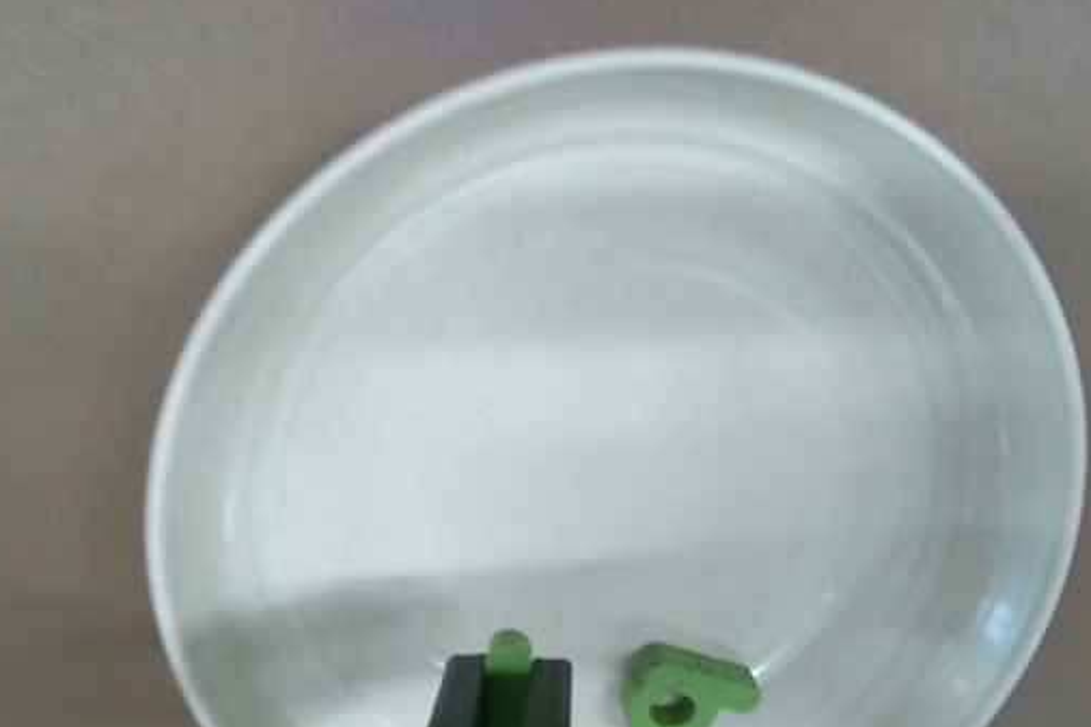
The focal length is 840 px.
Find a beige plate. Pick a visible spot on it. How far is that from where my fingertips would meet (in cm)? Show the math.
Where the fingertips would meet: at (513, 710), depth: about 16.4 cm
Beige plate: at (412, 272), depth: about 17.0 cm
Forward = object depth - fingertip depth = 17.0 - 16.4 = 0.6 cm
Right of the fingertips: about -2.1 cm
Down from the fingertips: about -8.7 cm
Total distance = sqrt(forward^2 + right^2 + down^2) = sqrt(0.6^2 + (-2.1)^2 + (-8.7)^2) = 9.0 cm
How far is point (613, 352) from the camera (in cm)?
18.4
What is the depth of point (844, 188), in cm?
17.1
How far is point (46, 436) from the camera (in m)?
0.177
